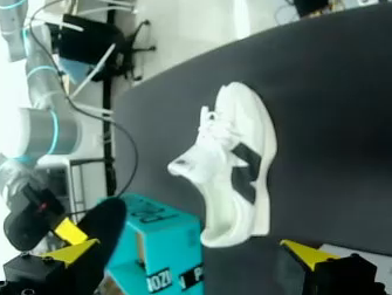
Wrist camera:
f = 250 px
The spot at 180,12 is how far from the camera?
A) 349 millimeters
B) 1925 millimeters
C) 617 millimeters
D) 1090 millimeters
B
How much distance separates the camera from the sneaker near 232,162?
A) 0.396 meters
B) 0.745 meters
A
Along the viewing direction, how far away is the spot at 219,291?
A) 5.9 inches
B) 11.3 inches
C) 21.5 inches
C
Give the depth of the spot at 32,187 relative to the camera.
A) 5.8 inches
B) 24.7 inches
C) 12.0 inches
C
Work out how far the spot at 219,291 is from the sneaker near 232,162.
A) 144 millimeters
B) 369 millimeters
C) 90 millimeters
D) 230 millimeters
B
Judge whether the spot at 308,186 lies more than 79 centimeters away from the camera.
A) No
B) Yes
A
